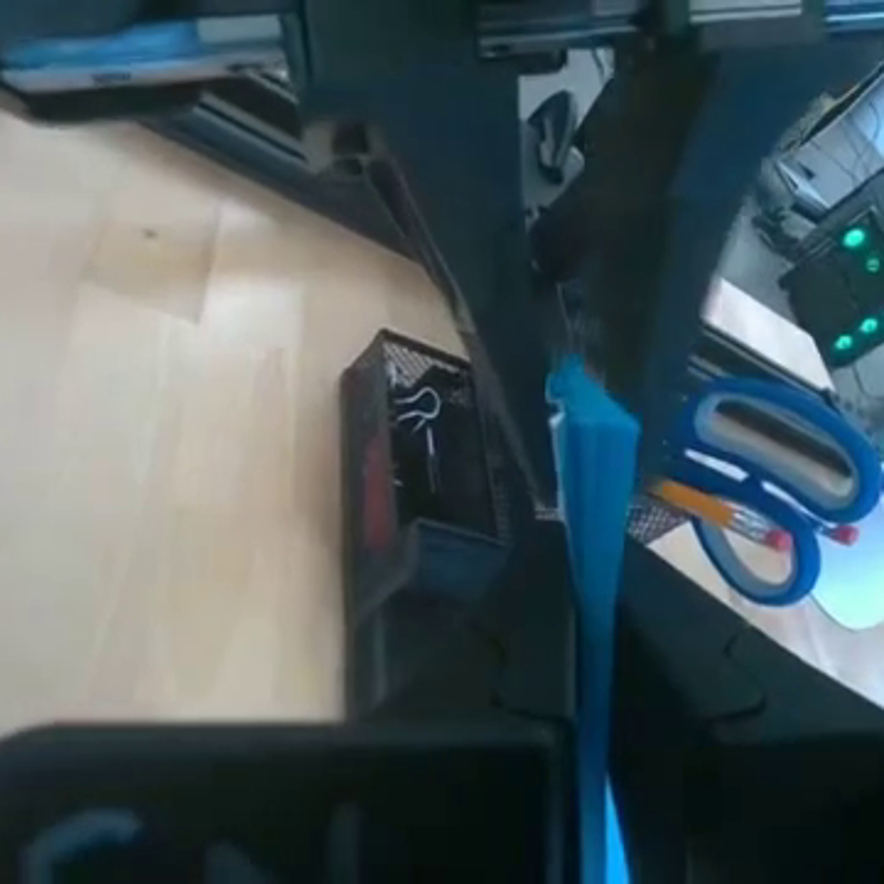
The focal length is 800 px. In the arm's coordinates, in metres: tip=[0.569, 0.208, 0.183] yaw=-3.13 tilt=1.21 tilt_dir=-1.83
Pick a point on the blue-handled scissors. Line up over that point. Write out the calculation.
Blue-handled scissors: at (728, 453)
Spot straight below the gripper: below the image
Offset right in the image: about 0.114 m
Offset up in the image: about 0.116 m
Image right, in the arm's axes = (cos(yaw), sin(yaw)) = (cos(-3.13), sin(-3.13)) = (-1.000, -0.012)
Image up, in the arm's axes = (-sin(yaw), cos(yaw)) = (0.012, -1.000)
Move = offset right * image right + offset up * image up = 0.114 * (-1.000, -0.012) + 0.116 * (0.012, -1.000) = (-0.113, -0.117) m
New position = tip + move = (0.569, 0.208) + (-0.113, -0.117) = (0.456, 0.091) m
Length of the move = sqrt((-0.113)^2 + (-0.117)^2) = 0.163 m
Lined up before moving (within 0.02 m)? 0.163 >= 0.02, so no
